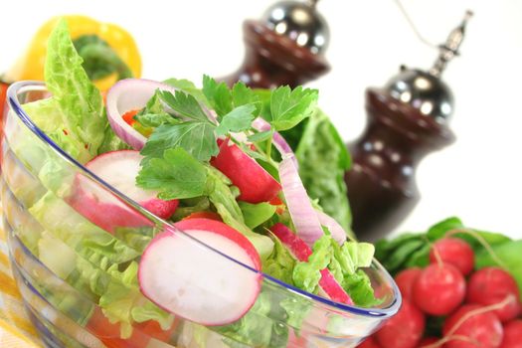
Input: Guess how far the red onion slice @ [299, 203] is from the lens.
[A] 40.1 centimeters
[B] 25.3 centimeters
[C] 10.1 centimeters
[D] 16.0 centimeters
Output: [A]
Input: What's the as-the-crow-flies distance from the lettuce leaf @ [72, 102] to the red onion slice @ [299, 203]?
[A] 14.6 centimeters
[B] 23.7 centimeters
[C] 38.3 centimeters
[D] 9.0 centimeters
Output: [D]
Input: How far is pixel [61, 107] to pixel [135, 188]?
[A] 4.7 centimeters
[B] 8.3 centimeters
Output: [A]
Input: Tell me the distance from the camera to the lettuce leaf @ [72, 102].
[A] 16.5 centimeters
[B] 25.8 centimeters
[C] 10.5 centimeters
[D] 40.5 centimeters
Output: [D]
